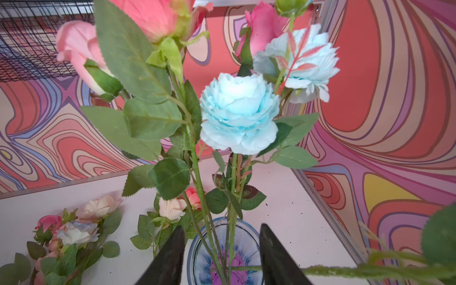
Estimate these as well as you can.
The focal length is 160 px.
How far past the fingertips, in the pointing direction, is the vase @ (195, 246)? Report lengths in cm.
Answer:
6.7
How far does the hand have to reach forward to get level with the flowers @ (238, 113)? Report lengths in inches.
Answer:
2.2
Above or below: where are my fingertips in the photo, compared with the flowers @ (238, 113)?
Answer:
below
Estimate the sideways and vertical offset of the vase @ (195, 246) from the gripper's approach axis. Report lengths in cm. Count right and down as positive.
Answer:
[-2.9, 12.0]
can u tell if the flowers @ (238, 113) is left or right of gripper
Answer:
right
